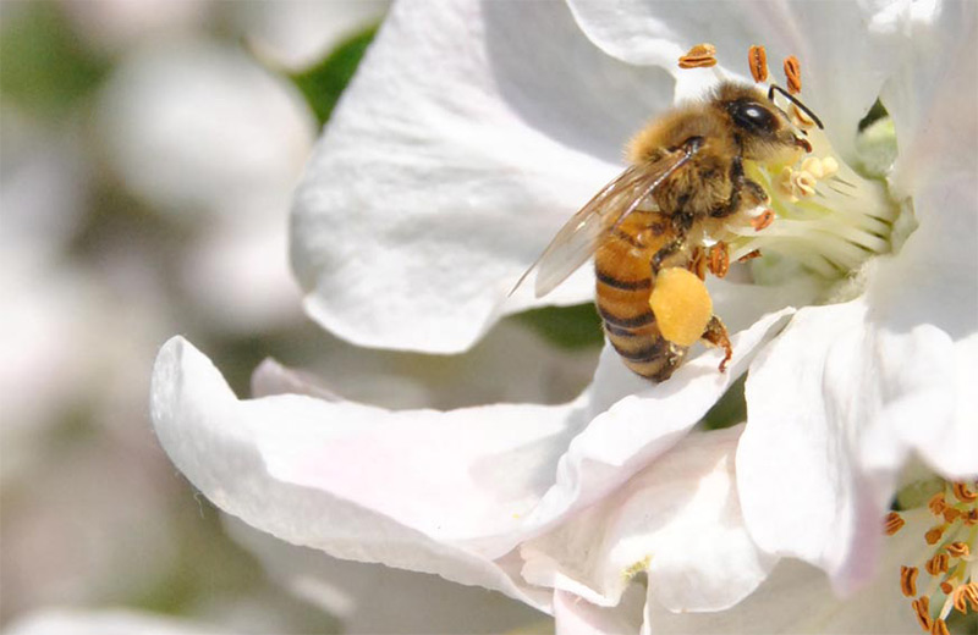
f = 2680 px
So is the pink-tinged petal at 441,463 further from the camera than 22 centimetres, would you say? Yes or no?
no

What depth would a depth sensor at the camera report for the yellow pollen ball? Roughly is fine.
Looking through the camera, the yellow pollen ball is about 11 centimetres away.

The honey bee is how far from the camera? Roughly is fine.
Along the camera's viewing axis, the honey bee is 11 centimetres out.

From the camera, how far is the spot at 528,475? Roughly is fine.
The depth of the spot at 528,475 is 11 centimetres.

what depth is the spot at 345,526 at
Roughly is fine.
The distance from the camera to the spot at 345,526 is 10 centimetres.

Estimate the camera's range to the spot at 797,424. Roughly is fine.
The picture puts the spot at 797,424 at a depth of 11 centimetres.

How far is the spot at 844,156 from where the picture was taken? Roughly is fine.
The spot at 844,156 appears at a camera distance of 12 centimetres.

